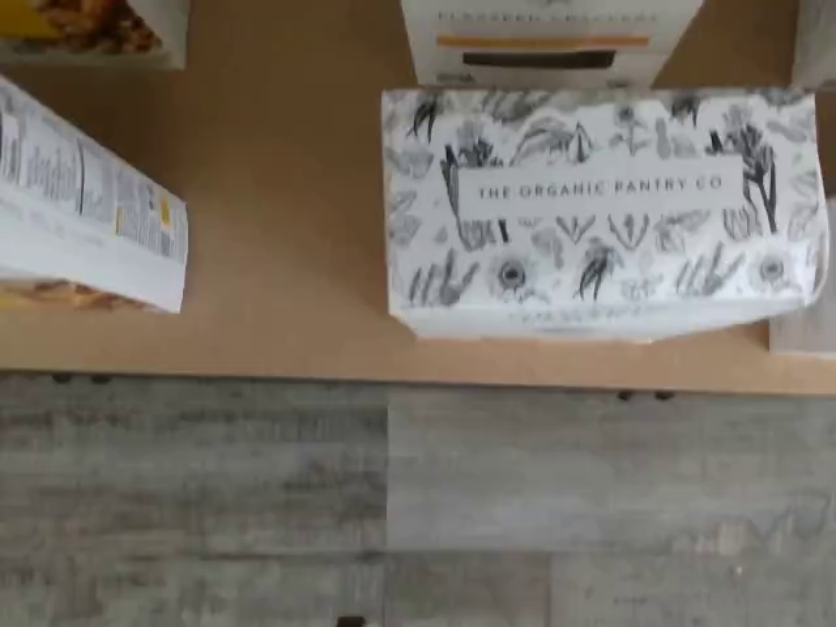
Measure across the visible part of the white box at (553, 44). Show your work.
Actual size ≈ 10.7 cm
Opposite edges: (412, 44), (675, 44)
Size in the image = 675 − 412 = 263 px
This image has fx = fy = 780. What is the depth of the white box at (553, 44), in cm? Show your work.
Distance = focal length × actual size / size in the image = 780 × 10.7 / 263 = 31.7 cm
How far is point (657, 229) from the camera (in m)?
0.22
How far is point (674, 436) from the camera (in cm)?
46.8
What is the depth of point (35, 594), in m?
0.48
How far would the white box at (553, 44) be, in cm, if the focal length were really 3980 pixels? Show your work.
Distance = focal length × actual size / size in the image = 3980 × 10.7 / 263 = 161.9 cm
